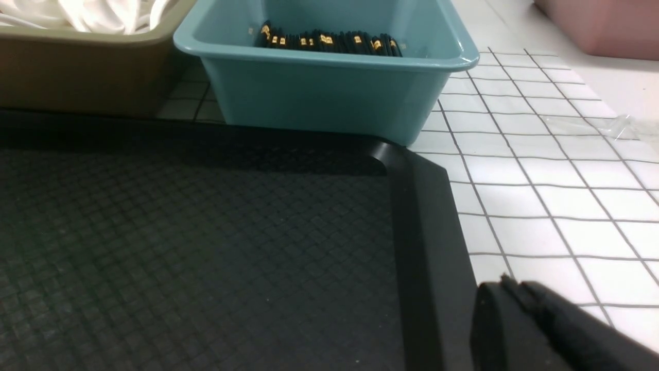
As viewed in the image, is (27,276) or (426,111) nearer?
(27,276)

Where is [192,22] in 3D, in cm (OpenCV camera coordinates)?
(-11.3, -13.2, 36.2)

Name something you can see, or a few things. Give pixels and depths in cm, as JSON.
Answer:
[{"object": "pink container", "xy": [602, 25], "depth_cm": 59.1}]

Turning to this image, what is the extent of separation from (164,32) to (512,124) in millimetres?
321

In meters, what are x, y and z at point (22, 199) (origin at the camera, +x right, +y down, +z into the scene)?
(-0.212, 0.004, 0.315)

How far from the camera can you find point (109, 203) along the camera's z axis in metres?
0.319

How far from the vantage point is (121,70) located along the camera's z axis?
1.204 ft

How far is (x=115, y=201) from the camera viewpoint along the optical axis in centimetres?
32.1

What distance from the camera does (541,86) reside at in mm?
526

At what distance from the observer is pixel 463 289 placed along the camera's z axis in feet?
0.783

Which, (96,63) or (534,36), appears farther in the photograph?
(534,36)

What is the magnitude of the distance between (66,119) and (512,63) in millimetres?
484

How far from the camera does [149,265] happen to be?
0.278 m

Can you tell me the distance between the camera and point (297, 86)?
36.5 cm

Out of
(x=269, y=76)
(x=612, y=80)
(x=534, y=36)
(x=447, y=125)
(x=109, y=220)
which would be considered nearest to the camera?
(x=109, y=220)

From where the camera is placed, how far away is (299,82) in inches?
14.21

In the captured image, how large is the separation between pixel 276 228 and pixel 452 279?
0.398ft

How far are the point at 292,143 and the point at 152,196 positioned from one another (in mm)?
117
